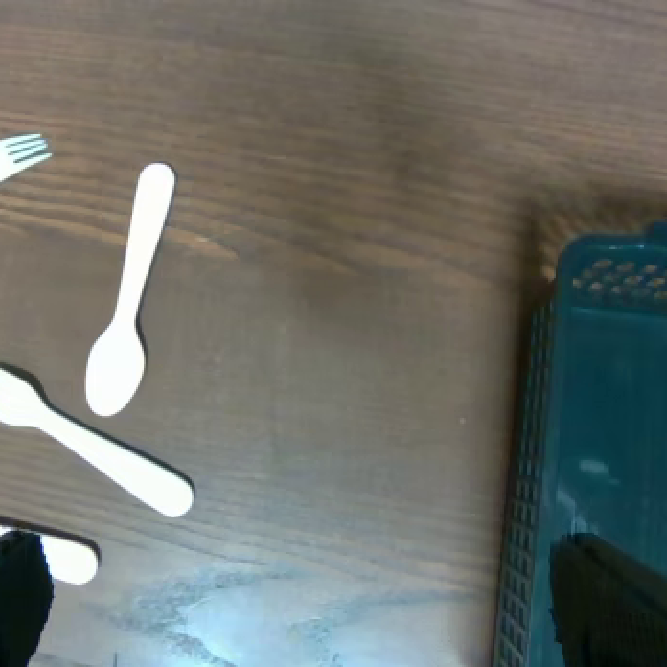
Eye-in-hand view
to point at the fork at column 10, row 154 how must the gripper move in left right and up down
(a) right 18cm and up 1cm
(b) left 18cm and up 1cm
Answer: b
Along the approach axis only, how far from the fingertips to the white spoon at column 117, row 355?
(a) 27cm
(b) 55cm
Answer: a
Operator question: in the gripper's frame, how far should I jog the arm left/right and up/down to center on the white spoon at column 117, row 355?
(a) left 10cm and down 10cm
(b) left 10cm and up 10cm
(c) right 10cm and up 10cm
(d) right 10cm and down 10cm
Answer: a
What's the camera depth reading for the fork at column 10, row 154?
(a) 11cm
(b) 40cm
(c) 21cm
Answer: b
